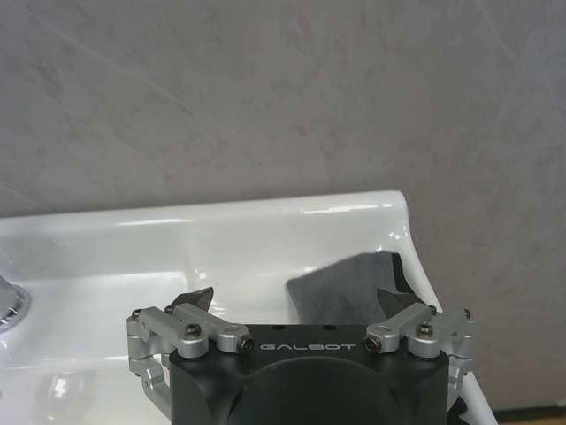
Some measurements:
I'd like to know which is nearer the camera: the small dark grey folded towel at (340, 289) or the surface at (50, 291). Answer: the small dark grey folded towel at (340, 289)
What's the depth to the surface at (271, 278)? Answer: approximately 333 millimeters
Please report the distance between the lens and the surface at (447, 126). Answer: approximately 305 millimeters
